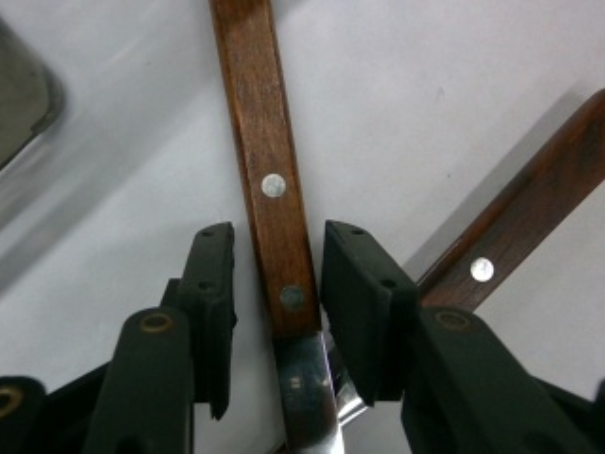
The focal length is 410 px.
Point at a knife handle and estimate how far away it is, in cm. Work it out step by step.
Location: (256, 156)
Endpoints: (241, 170), (295, 161)
Apparent size = √((295 - 241)² + (170 - 161)²) = 55 px
Physical size ≈ 1.4 cm
Depth = focal length × physical size / apparent size = 410 × 1.4 / 55 = 10.4 cm
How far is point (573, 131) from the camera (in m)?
0.104
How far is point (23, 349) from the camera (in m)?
0.108
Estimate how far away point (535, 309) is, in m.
0.109
